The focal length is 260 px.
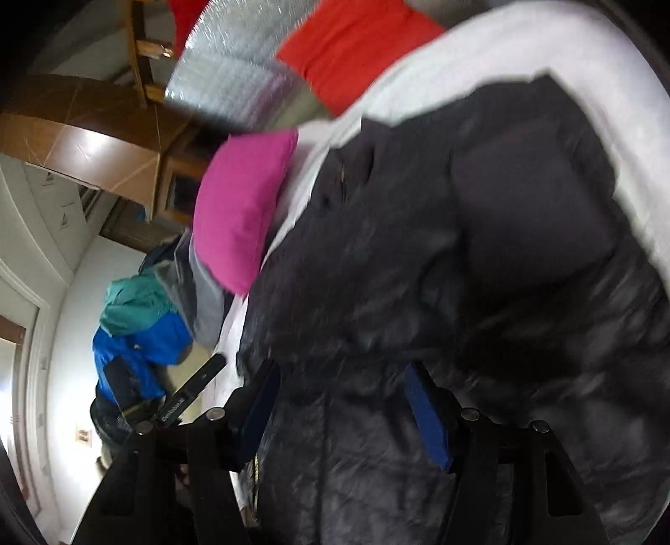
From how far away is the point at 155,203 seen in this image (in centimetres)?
90.7

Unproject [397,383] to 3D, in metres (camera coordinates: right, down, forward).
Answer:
(0.039, 0.060, 0.166)

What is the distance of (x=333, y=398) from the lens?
211 millimetres

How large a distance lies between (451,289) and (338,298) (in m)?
0.092

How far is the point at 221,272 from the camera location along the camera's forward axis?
0.559m

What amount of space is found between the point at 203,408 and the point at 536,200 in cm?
90.8

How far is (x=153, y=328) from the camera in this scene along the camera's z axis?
0.743 m

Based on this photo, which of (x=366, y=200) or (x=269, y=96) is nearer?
(x=366, y=200)

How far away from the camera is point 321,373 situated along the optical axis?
23.1 centimetres

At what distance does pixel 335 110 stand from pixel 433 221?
59.9 centimetres

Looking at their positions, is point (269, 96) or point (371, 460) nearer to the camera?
point (371, 460)

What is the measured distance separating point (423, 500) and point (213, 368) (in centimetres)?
25.6

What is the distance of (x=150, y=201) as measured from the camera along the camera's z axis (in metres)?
0.910

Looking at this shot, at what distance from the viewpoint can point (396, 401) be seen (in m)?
0.161

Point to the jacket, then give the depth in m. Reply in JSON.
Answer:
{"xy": [481, 252], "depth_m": 0.129}

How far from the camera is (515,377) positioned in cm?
10.6

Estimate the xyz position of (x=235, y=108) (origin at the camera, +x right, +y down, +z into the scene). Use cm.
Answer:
(-40.2, -72.1, 74.1)

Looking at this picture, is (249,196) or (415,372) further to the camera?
(249,196)
